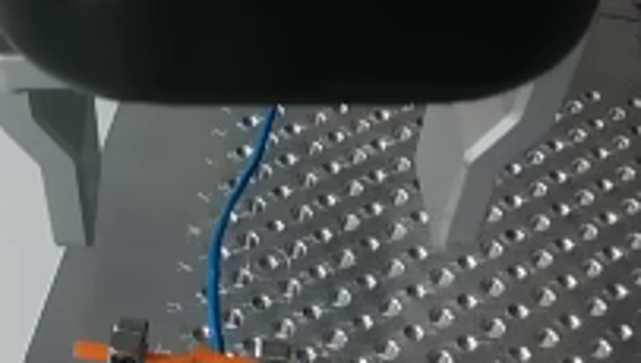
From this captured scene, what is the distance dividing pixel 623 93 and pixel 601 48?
0.03 m

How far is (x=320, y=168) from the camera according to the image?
1.411 ft

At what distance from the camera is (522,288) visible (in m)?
0.40

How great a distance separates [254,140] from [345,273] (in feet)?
0.27

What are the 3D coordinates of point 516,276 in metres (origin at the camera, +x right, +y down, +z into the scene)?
(0.080, 0.039, 0.412)

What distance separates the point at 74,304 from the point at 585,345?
0.20 m

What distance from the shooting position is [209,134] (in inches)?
17.11

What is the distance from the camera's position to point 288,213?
41.0 centimetres

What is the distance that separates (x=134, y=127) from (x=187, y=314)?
10.4 cm

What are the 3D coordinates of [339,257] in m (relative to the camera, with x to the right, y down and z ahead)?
(0.008, 0.031, 0.402)

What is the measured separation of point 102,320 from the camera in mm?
360

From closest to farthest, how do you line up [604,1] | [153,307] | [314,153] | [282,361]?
[282,361]
[153,307]
[314,153]
[604,1]

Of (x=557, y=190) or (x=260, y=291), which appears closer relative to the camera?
(x=260, y=291)

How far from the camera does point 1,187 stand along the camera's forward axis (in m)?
0.41

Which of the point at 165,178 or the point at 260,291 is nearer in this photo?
the point at 260,291

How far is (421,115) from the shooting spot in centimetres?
46.3

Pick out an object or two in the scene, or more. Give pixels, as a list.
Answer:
- orange strip (99, 351)

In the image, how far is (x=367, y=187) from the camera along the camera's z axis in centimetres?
42.6
